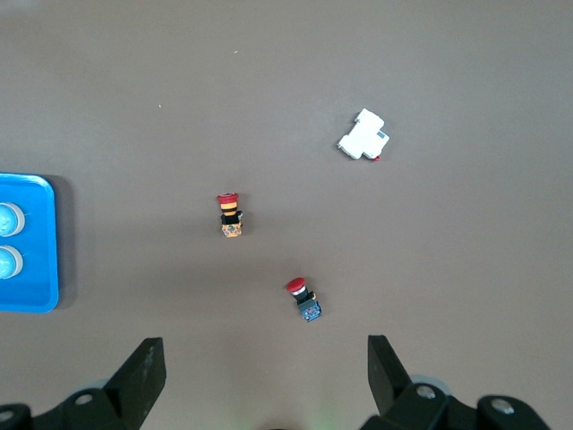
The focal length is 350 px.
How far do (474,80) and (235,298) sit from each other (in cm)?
59.5

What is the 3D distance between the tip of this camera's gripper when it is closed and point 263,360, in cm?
58.1

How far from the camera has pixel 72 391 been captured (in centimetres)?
71.6

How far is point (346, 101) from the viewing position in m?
0.618

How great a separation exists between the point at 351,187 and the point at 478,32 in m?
0.343

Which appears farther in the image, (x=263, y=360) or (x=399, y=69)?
(x=263, y=360)

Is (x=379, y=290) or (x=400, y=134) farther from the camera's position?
(x=379, y=290)

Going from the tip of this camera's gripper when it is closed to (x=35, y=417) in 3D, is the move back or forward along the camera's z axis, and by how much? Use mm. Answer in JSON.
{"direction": "back", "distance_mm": 60}

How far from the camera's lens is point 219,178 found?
64.4cm

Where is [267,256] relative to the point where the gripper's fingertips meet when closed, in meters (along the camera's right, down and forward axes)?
(-0.030, 0.017, 0.500)

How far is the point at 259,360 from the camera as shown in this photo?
0.696 meters

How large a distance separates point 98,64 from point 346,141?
18.40 inches

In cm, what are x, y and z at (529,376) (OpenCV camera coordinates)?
(48.2, 32.0, 68.5)

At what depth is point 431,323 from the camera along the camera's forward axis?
0.675 metres

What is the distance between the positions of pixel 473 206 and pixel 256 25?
51.0 cm

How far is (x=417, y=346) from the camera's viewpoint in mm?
683

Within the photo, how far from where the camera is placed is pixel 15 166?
648 mm

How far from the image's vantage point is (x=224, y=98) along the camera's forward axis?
623 mm

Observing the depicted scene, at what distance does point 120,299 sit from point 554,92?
2.930 ft

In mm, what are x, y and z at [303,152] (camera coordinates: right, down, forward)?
(28, -116, 633)

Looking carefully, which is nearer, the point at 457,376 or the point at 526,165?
the point at 526,165

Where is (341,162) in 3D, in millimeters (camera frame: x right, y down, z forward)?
(97, -98, 634)

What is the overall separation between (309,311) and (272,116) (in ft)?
1.199

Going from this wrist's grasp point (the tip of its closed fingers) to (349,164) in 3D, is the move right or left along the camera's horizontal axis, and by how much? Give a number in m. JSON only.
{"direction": "right", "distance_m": 0.123}

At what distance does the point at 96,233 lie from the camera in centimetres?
66.4
